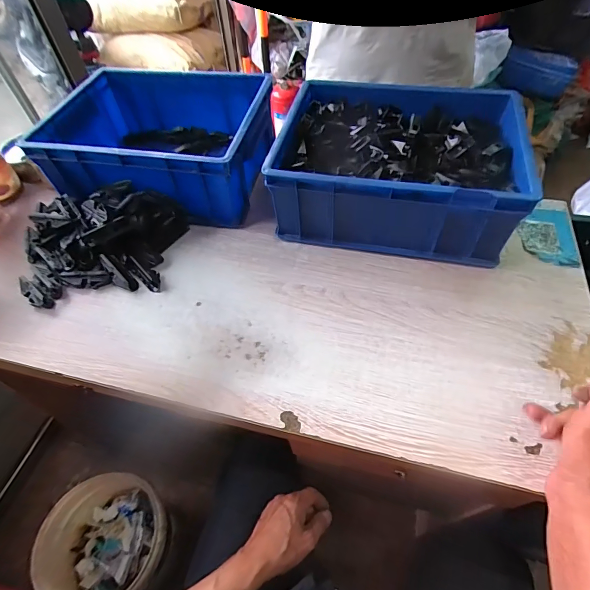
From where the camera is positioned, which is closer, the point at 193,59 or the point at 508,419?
the point at 508,419

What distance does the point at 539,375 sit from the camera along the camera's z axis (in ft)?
1.413

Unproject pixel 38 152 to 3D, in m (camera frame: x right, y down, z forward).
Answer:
(-0.382, -0.213, 0.556)

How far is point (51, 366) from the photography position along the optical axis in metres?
0.485

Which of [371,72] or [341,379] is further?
[371,72]

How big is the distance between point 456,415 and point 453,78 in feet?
2.105

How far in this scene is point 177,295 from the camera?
1.750 feet

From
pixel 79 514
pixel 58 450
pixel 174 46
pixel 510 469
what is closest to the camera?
pixel 510 469

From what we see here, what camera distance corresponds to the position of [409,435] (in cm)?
40.2

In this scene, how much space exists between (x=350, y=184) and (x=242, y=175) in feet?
0.641

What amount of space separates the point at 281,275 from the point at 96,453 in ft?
3.566

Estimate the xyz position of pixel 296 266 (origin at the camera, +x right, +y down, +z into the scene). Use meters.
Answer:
(0.002, -0.041, 0.547)

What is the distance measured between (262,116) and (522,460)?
60.2 cm

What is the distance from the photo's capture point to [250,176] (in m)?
0.630

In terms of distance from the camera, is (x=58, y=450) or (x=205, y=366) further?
(x=58, y=450)

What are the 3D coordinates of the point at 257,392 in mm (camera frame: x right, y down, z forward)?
(-44, 115, 442)

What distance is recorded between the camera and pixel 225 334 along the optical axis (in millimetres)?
499

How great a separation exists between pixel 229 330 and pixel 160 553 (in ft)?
2.157

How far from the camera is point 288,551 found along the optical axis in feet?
1.518

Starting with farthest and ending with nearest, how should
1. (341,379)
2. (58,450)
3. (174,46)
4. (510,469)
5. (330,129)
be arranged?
(174,46) → (58,450) → (330,129) → (341,379) → (510,469)

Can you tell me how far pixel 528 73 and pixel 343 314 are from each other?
66.57 inches

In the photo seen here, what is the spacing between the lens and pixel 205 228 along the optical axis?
0.602m

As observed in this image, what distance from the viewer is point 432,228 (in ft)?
1.646
